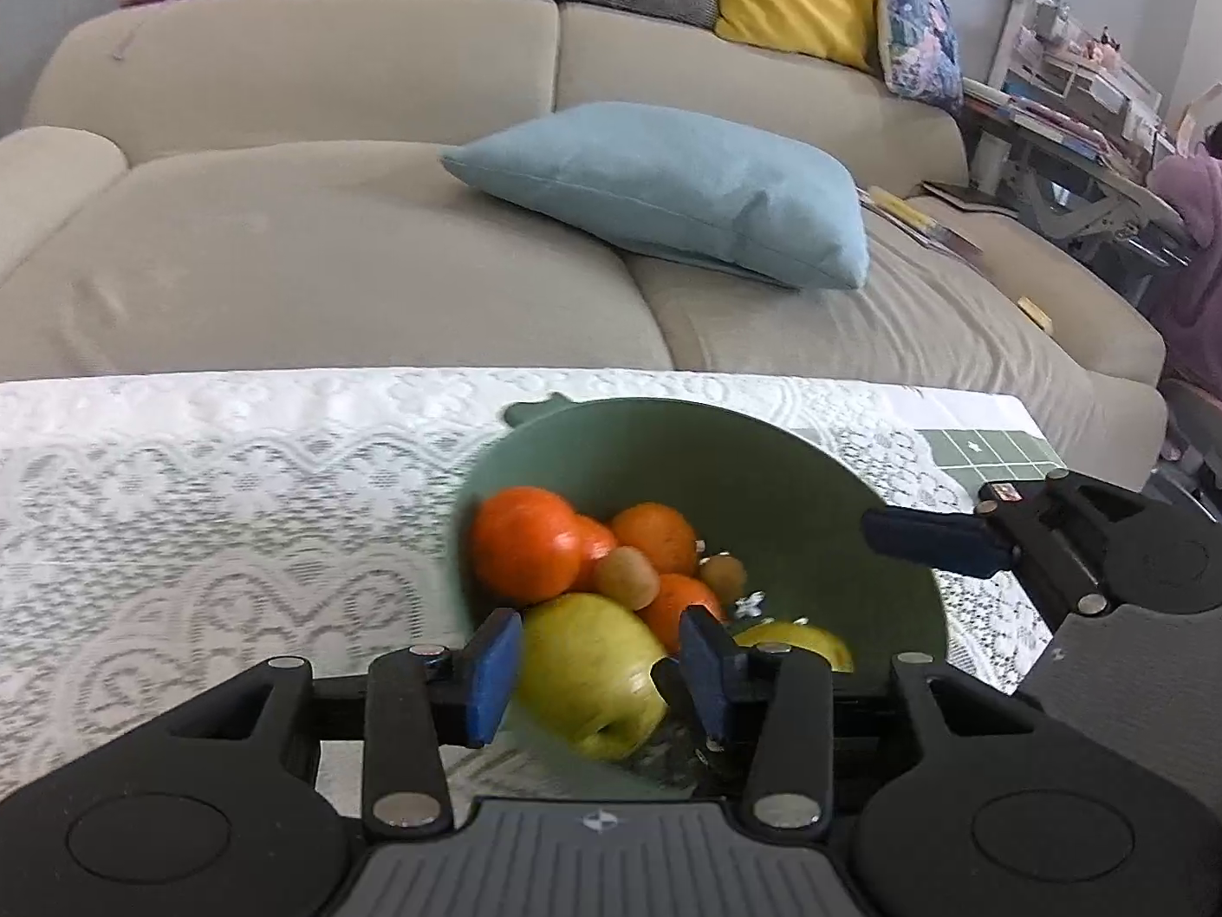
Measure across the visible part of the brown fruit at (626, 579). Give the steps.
Real size ≈ 2.5 cm
Opposite edges: (605, 558), (649, 602)
Apparent size = √((649 - 605)² + (602 - 558)²) = 62 px
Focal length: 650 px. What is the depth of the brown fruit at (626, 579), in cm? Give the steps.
Depth = focal length × real size / apparent size = 650 × 2.5 / 62 = 26.2 cm
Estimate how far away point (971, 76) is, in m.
1.278
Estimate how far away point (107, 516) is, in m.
0.282
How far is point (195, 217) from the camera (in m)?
0.563
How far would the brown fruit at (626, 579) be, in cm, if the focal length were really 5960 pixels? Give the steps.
Depth = focal length × real size / apparent size = 5960 × 2.5 / 62 = 240.3 cm
